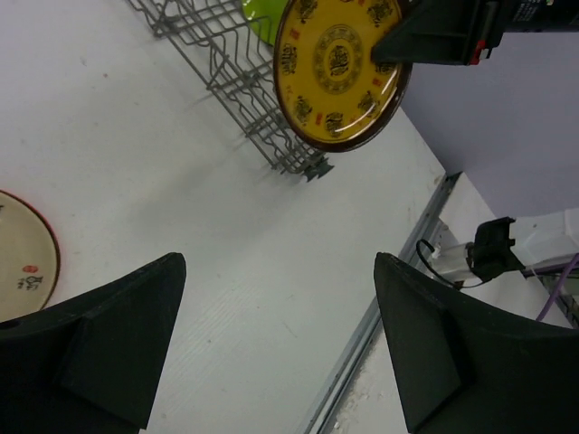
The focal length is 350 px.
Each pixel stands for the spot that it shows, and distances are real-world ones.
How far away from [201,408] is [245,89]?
442mm

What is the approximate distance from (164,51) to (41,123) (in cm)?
19.5

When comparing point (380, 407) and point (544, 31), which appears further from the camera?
point (380, 407)

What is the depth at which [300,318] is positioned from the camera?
48.8 cm

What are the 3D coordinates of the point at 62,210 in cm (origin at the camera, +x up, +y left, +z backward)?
(1.2, 23.7, -36.2)

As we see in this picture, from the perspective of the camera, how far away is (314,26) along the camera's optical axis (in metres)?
0.271

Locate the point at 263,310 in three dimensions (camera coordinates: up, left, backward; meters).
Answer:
(-0.116, 0.037, -0.460)

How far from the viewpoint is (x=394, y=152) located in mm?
726

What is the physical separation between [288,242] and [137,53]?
0.324 meters

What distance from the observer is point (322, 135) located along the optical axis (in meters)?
0.305

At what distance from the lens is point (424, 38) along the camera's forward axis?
0.990 ft

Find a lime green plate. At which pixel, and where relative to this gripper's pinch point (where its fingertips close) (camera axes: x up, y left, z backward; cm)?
(262, 18), offset (34.9, 4.2, -42.4)

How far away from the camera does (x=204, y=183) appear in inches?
18.26

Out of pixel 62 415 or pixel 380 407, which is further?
pixel 380 407

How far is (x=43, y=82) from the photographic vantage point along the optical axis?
1.267 ft

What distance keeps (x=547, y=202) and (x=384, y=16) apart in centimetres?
72.4

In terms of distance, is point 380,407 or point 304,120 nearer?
point 304,120

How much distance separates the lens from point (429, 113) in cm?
81.8
